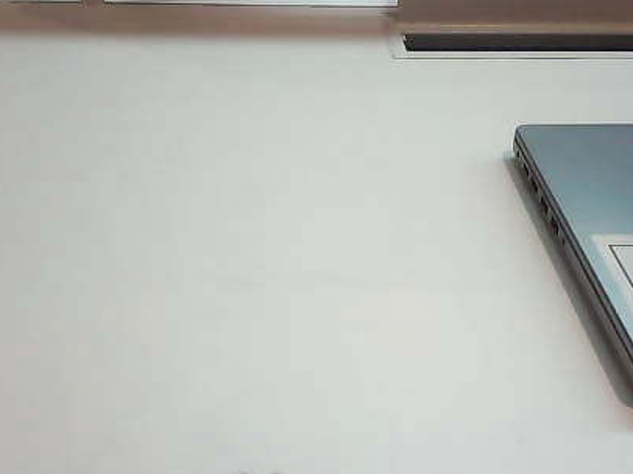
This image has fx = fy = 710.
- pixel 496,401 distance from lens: 29.5 centimetres
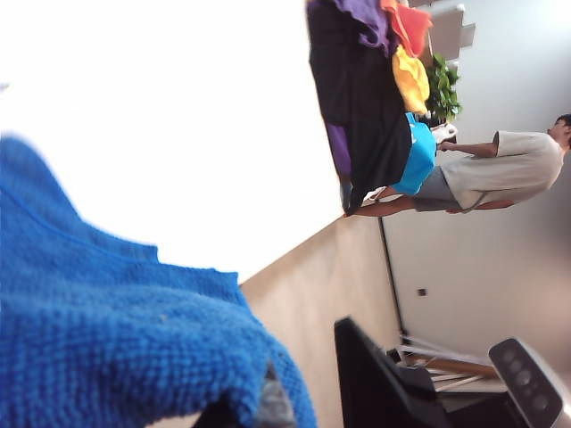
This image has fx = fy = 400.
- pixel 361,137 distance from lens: 67.6 centimetres
